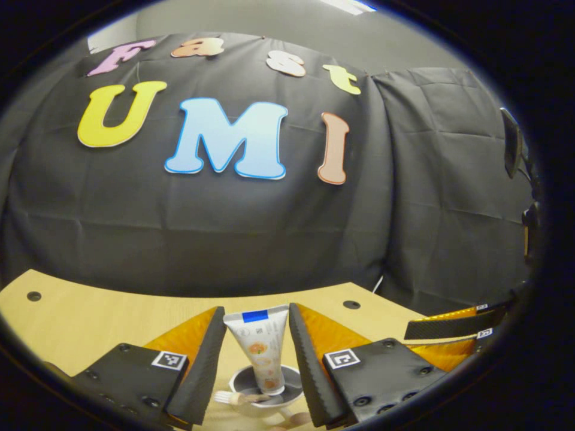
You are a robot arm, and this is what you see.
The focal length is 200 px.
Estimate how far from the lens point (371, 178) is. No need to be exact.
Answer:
0.90 m
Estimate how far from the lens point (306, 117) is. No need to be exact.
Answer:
0.72 m
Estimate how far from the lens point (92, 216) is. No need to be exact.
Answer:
0.38 m
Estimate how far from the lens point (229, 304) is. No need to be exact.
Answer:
0.47 m
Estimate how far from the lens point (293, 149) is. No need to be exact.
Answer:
0.70 m
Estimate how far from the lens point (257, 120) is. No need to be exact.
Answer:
0.62 m
